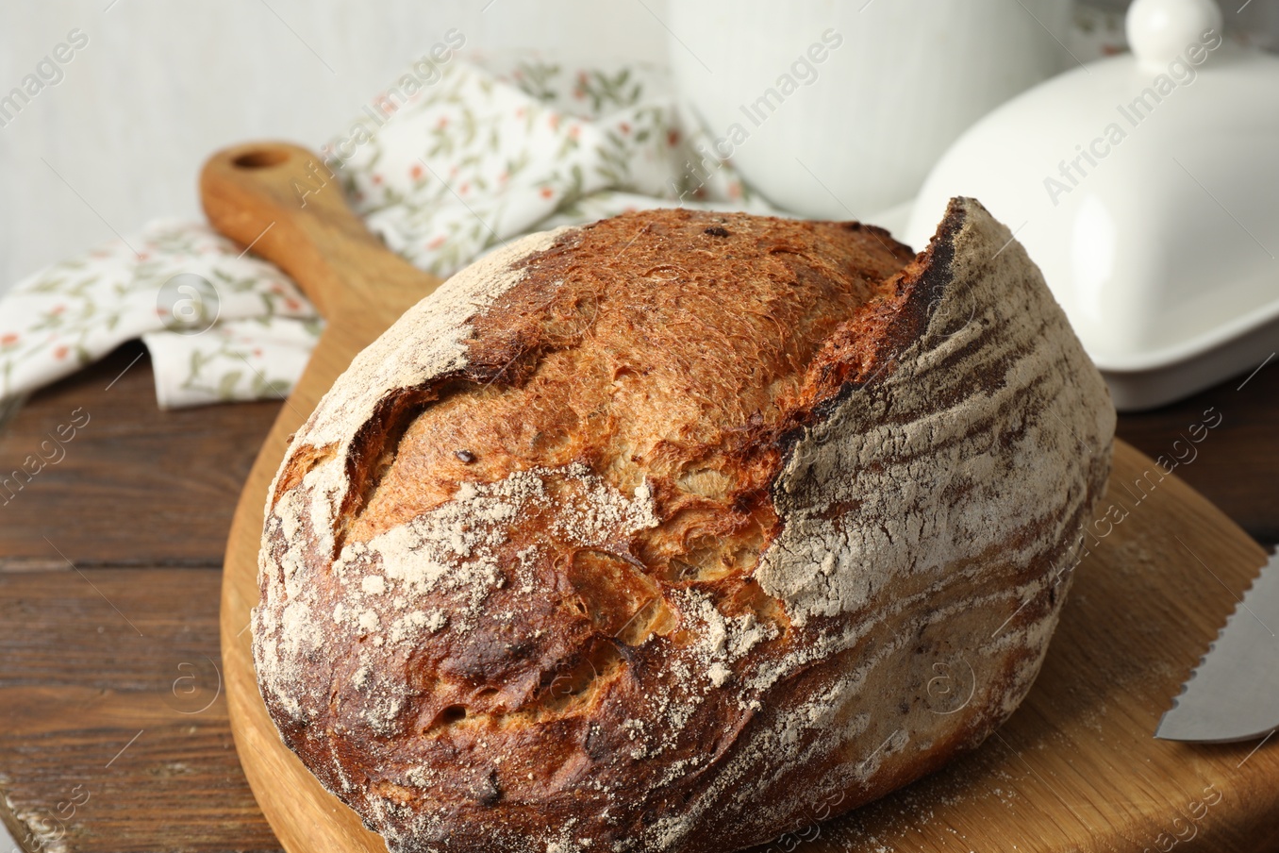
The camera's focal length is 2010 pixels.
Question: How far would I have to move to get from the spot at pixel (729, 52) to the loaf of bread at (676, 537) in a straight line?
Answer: 13.1 inches

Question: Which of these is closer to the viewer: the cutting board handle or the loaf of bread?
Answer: the loaf of bread

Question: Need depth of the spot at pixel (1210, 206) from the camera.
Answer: 25.3 inches

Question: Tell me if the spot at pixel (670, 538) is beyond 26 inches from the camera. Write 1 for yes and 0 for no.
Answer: 0

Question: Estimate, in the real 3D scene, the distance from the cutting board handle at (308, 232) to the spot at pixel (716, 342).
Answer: 11.1 inches

